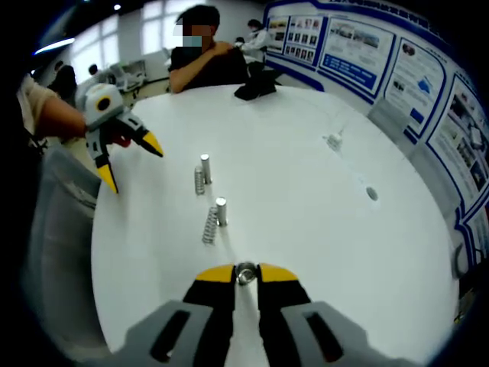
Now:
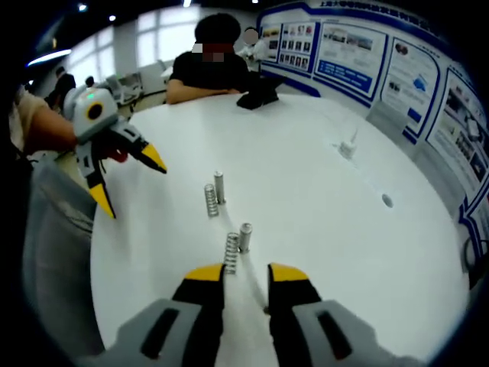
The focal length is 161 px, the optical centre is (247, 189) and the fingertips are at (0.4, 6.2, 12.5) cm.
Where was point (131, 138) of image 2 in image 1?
[134, 126]
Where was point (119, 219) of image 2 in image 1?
[121, 193]
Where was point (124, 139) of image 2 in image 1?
[128, 127]
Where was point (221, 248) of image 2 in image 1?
[204, 222]
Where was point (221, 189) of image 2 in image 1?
[208, 170]
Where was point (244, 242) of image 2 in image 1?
[222, 215]
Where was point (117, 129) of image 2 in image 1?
[122, 118]
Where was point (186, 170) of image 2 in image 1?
[181, 155]
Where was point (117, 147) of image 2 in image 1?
[121, 134]
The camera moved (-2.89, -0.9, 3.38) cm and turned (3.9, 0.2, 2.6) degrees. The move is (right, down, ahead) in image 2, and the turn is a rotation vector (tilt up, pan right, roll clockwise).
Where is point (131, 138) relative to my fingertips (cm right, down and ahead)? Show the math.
In image 1: (134, 126)
Lens distortion: too large to triangulate
Estimated depth: about 17.9 cm
Right of the camera: about -16.7 cm
Down from the camera: about -7.4 cm
From the fingertips = (right, down, depth) - fingertips = (-16.7, -7.4, 17.9) - (0.4, 6.2, 12.5) = (-17.1, -13.6, 5.4) cm
Is that point where the fingertips would close? no
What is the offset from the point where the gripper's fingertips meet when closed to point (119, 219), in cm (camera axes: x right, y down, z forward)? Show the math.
In image 1: (121, 193)
Lens distortion: too large to triangulate
Estimated depth: about 20.0 cm
Right of the camera: about -21.0 cm
Down from the camera: about 4.9 cm
From the fingertips = (right, down, depth) - fingertips = (-21.0, 4.9, 20.0) - (0.4, 6.2, 12.5) = (-21.4, -1.3, 7.5) cm
Is that point where the fingertips would close? no
